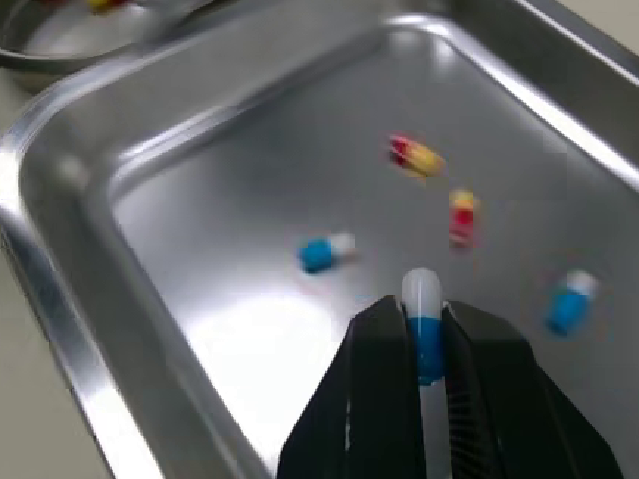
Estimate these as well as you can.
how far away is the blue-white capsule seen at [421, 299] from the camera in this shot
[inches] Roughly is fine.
The depth is 4 in.
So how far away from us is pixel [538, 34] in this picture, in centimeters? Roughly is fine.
Pixel [538, 34] sits about 22 cm away.
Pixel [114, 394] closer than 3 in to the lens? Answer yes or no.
no
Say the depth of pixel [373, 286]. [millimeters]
Close to 186 mm.
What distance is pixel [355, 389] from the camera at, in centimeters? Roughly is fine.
Approximately 7 cm.
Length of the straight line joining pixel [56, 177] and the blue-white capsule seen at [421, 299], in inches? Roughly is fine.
About 6 in, straight-line.
